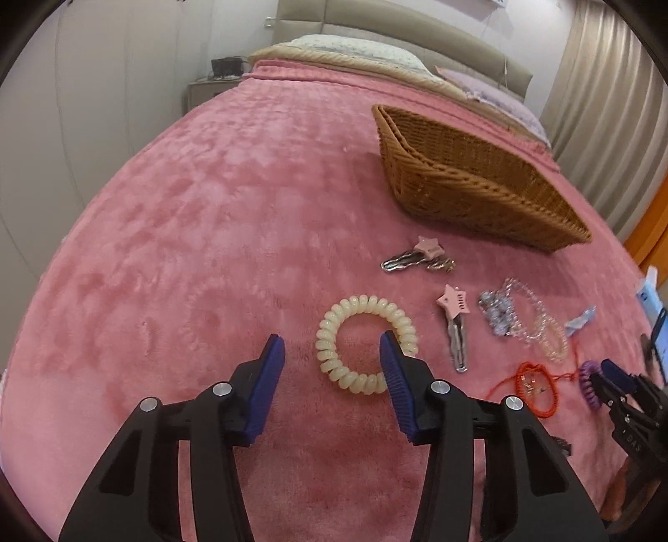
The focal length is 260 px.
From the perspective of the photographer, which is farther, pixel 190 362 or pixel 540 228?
pixel 540 228

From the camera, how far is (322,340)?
0.410ft

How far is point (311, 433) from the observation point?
0.098 metres

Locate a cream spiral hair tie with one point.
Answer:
[359,306]

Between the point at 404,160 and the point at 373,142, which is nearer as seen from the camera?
the point at 404,160

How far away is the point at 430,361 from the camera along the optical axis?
0.131 meters

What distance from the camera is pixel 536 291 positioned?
194 mm

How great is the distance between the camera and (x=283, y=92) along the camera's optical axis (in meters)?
0.502

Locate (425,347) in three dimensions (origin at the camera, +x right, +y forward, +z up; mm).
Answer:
(52, 137, -41)

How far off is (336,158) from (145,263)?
220 millimetres

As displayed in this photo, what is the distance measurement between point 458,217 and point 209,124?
0.356 metres

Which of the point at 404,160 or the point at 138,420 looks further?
the point at 404,160

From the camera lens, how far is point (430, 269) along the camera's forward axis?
7.06 inches

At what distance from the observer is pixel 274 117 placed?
1.128 ft

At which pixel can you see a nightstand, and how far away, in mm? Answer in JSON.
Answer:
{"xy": [208, 89], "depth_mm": 1126}

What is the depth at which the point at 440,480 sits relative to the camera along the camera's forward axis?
37 millimetres

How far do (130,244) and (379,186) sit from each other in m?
0.227

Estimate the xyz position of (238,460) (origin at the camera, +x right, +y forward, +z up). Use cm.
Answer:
(-4.1, 8.3, -7.9)

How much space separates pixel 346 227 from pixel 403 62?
1.194 metres
